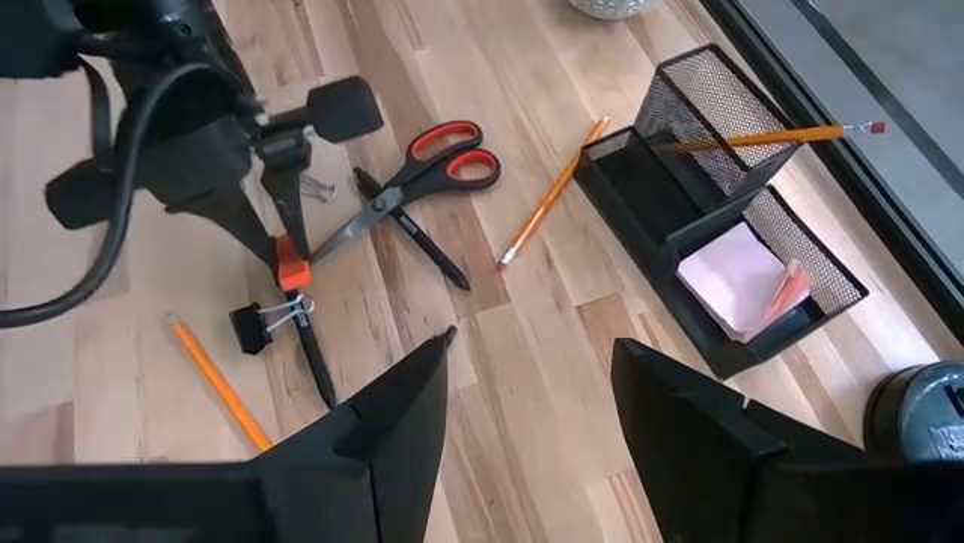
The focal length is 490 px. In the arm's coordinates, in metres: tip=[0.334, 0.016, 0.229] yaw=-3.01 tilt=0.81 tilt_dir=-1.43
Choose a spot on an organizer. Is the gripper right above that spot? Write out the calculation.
Organizer: pixel (671, 196)
Where the gripper would land: (508, 460)
Error right in the picture ~ 0.129 m
Error up in the picture ~ 0.193 m
Picture right, in the arm's axes = (cos(yaw), sin(yaw)) = (cos(-3.01), sin(-3.01)) = (-0.991, -0.131)
Picture up, in the arm's axes = (-sin(yaw), cos(yaw)) = (0.131, -0.991)
Move = error right * picture right + error up * picture up = 0.129 * (-0.991, -0.131) + 0.193 * (0.131, -0.991) = (-0.103, -0.208) m
New position = tip + move = (0.334, 0.016) + (-0.103, -0.208) = (0.231, -0.192) m
Length of the move = sqrt((-0.103)**2 + (-0.208)**2) = 0.232 m
Lined up (within 0.02 m)? 0.232 >= 0.02, so no
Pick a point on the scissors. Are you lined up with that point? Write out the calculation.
Scissors: pixel (430, 174)
Where the gripper would land: (508, 460)
Error right in the picture ~ -0.062 m
Error up in the picture ~ 0.215 m
Picture right, in the arm's axes = (cos(yaw), sin(yaw)) = (cos(-3.01), sin(-3.01)) = (-0.991, -0.131)
Picture up, in the arm's axes = (-sin(yaw), cos(yaw)) = (0.131, -0.991)
Move = error right * picture right + error up * picture up = -0.062 * (-0.991, -0.131) + 0.215 * (0.131, -0.991) = (0.090, -0.205) m
New position = tip + move = (0.334, 0.016) + (0.090, -0.205) = (0.424, -0.189) m
Length of the move = sqrt(0.090**2 + (-0.205)**2) = 0.224 m
Lined up (within 0.02 m)? 0.224 >= 0.02, so no
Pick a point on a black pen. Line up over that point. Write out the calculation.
Black pen: pixel (369, 187)
Where the gripper would land: (508, 460)
Error right in the picture ~ -0.111 m
Error up in the picture ~ 0.204 m
Picture right, in the arm's axes = (cos(yaw), sin(yaw)) = (cos(-3.01), sin(-3.01)) = (-0.991, -0.131)
Picture up, in the arm's axes = (-sin(yaw), cos(yaw)) = (0.131, -0.991)
Move = error right * picture right + error up * picture up = -0.111 * (-0.991, -0.131) + 0.204 * (0.131, -0.991) = (0.137, -0.188) m
New position = tip + move = (0.334, 0.016) + (0.137, -0.188) = (0.471, -0.172) m
Length of the move = sqrt(0.137**2 + (-0.188)**2) = 0.233 m
Lined up to begin with (within 0.02 m)? 0.233 >= 0.02, so no
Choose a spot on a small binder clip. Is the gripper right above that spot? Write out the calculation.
Small binder clip: pixel (249, 317)
Where the gripper would land: (508, 460)
Error right in the picture ~ -0.181 m
Error up in the picture ~ 0.089 m
Picture right, in the arm's axes = (cos(yaw), sin(yaw)) = (cos(-3.01), sin(-3.01)) = (-0.991, -0.131)
Picture up, in the arm's axes = (-sin(yaw), cos(yaw)) = (0.131, -0.991)
Move = error right * picture right + error up * picture up = -0.181 * (-0.991, -0.131) + 0.089 * (0.131, -0.991) = (0.191, -0.064) m
New position = tip + move = (0.334, 0.016) + (0.191, -0.064) = (0.525, -0.048) m
Length of the move = sqrt(0.191**2 + (-0.064)**2) = 0.201 m
Lined up (within 0.02 m)? 0.201 >= 0.02, so no
